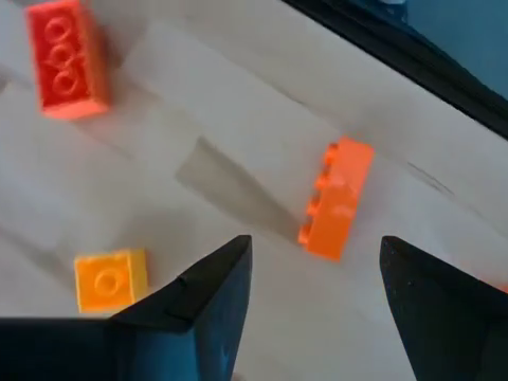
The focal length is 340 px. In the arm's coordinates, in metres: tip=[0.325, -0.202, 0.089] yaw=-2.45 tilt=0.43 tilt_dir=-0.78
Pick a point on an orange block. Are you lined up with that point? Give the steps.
Orange block: pixel (336, 198)
Spot straight below the gripper: (317, 240)
Error right in the image ≈ 0.011 m
Error up in the image ≈ 0.022 m
Image right, in the arm's axes = (cos(yaw), sin(yaw)) = (cos(-2.45), sin(-2.45)) = (-0.770, -0.638)
Image up, in the arm's axes = (-sin(yaw), cos(yaw)) = (0.638, -0.770)
Move = error right × image right + error up × image up = 0.011 × (-0.770, -0.638) + 0.022 × (0.638, -0.770) = (0.006, -0.024) m
Target = tip + move = (0.325, -0.202) + (0.006, -0.024) = (0.331, -0.226) m
Length of the move = √(0.006² + (-0.024)²) = 0.025 m
Lined up (within 0.02 m)? 0.025 ≥ 0.02, so no
